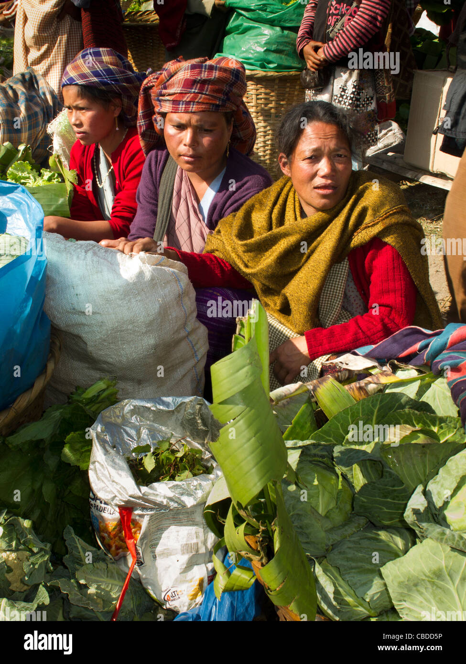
What does the white woven sack at (122, 322) measure across? -> Approximately 1.3 feet.
If you measured straight from the white woven sack at (122, 322) to the patterned cloth at (318, 246) with a ruler, what would you get? -> Approximately 1.5 feet.
